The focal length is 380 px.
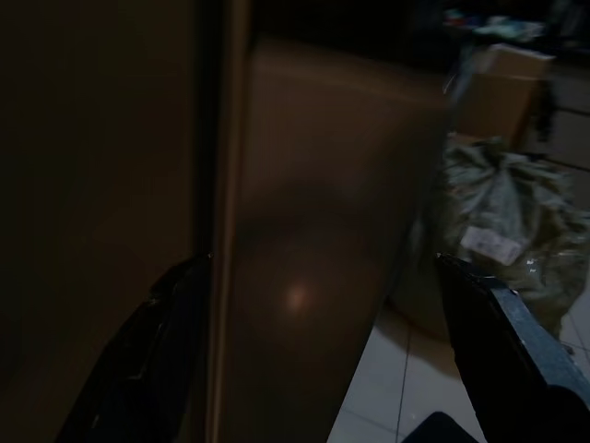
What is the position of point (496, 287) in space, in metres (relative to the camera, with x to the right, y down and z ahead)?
(0.043, 0.015, 0.081)

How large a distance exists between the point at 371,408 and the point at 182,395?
936 mm

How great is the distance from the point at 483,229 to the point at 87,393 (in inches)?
40.07

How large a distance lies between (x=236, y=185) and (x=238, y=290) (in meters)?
0.036

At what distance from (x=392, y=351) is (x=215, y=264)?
41.07 inches

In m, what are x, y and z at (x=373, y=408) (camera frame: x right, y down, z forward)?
(0.178, 0.456, 0.897)

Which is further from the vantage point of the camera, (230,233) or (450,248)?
(450,248)

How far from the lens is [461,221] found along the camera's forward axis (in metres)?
0.962

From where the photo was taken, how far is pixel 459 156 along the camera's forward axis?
106.0 centimetres

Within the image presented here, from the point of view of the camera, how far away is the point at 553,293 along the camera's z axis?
910 millimetres

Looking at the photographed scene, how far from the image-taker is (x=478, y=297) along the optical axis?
3.27 inches

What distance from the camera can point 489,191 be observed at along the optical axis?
998 millimetres

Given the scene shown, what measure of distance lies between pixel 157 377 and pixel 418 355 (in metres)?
1.106

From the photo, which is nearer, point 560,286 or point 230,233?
point 230,233

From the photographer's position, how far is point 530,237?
3.043 ft

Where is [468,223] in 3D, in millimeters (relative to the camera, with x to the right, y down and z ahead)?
(433, 12, 959)

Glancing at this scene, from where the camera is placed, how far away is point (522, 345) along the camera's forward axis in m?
0.069

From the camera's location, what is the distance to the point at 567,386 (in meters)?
0.062

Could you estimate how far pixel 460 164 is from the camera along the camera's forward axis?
104.3 cm
